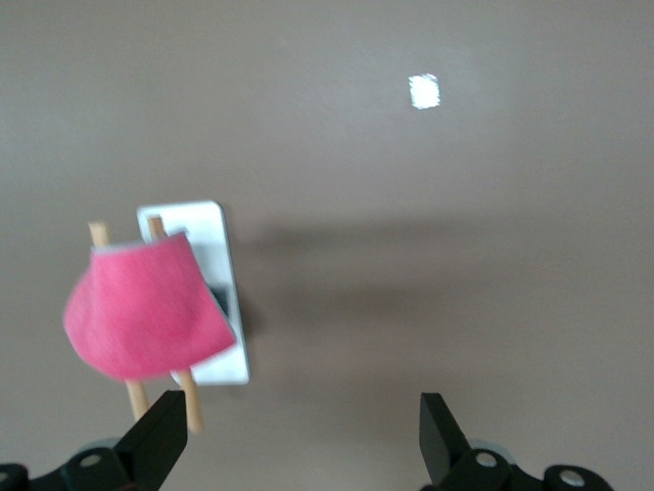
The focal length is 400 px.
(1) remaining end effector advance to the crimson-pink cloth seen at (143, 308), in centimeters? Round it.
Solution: 21 centimeters
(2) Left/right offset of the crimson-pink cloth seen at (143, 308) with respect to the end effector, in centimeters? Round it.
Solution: Left 17 centimeters
